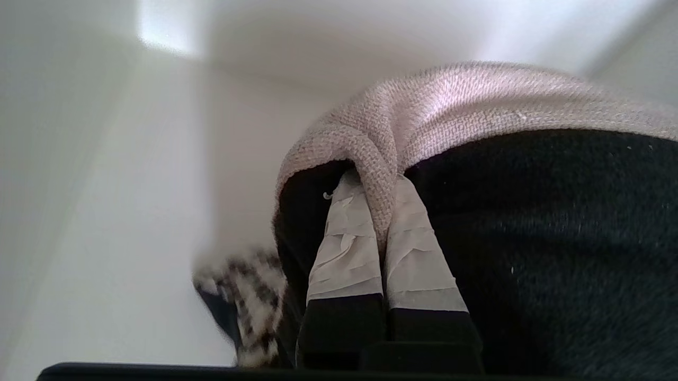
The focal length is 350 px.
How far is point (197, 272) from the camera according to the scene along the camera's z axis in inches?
12.55

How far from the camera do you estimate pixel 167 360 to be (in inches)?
10.89

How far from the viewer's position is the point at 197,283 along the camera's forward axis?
0.32 meters

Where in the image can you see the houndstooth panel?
[249,296]
